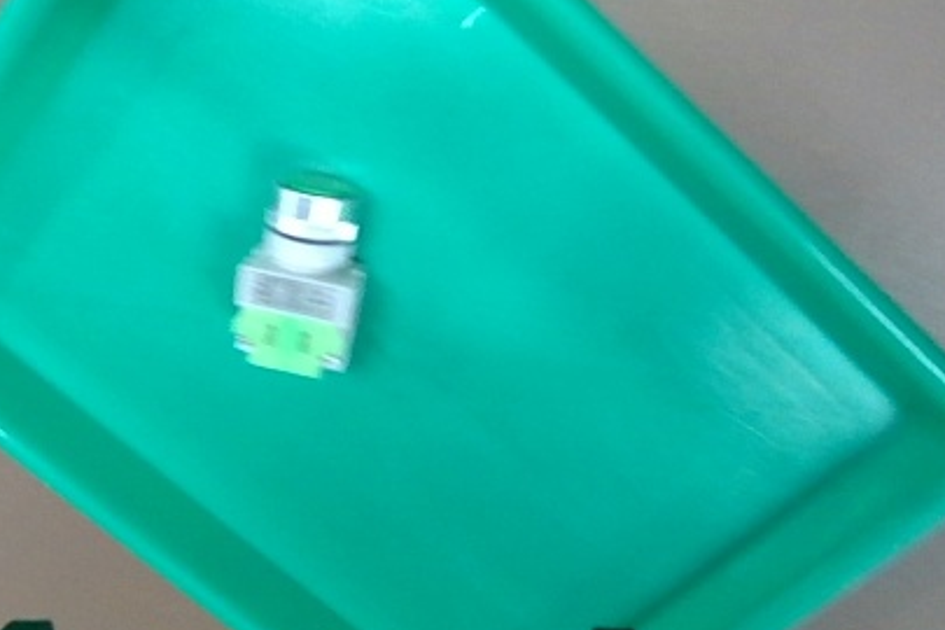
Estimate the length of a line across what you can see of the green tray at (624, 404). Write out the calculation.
Real span ≈ 24.9 cm
Edge pixels: (147, 559), (641, 56)
Span in the image = √((641 − 147)² + (559 − 56)²) = 705 px
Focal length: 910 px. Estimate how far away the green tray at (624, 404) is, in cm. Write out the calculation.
Distance from the camera = focal length × real span ÷ span in the image = 910 × 24.9 ÷ 705 = 32.1 cm
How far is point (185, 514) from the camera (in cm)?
35.9
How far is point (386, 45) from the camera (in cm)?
28.9
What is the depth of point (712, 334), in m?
0.310
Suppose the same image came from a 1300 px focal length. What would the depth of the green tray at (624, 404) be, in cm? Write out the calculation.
Distance from the camera = focal length × real span ÷ span in the image = 1300 × 24.9 ÷ 705 = 45.9 cm
